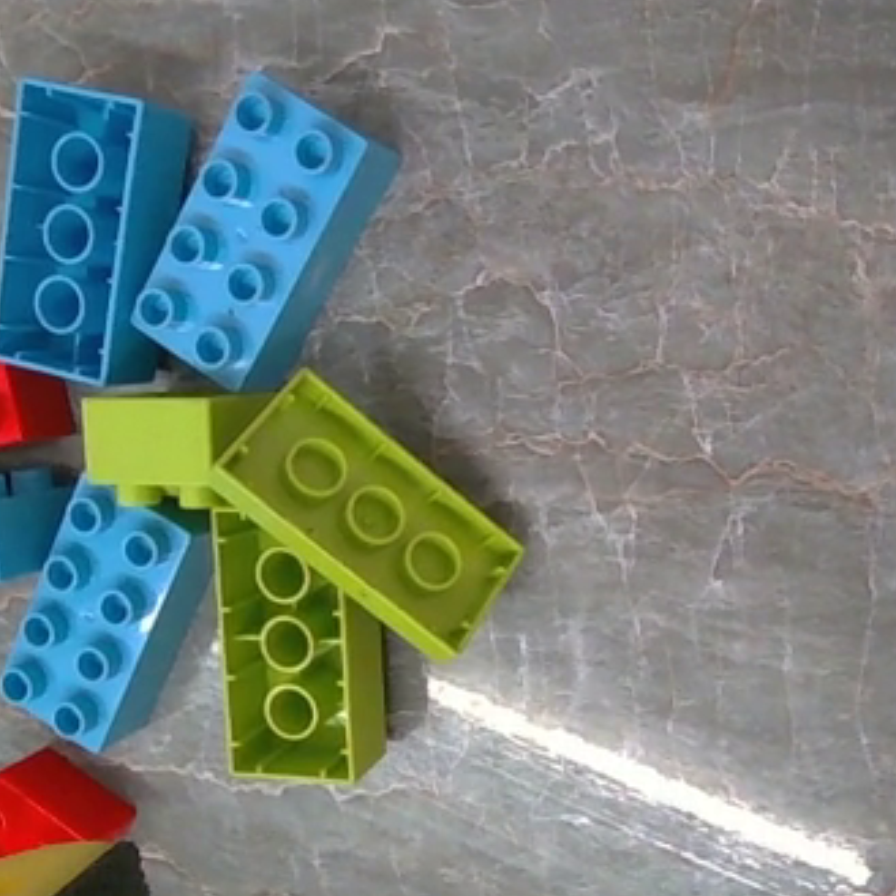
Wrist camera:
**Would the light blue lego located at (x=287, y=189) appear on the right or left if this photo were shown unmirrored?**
left

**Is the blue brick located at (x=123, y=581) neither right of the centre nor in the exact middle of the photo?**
yes

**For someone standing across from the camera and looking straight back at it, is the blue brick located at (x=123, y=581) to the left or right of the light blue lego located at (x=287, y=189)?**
right

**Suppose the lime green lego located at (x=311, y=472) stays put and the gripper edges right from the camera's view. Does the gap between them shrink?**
no

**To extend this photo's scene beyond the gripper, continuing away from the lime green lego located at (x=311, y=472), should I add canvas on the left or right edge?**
right

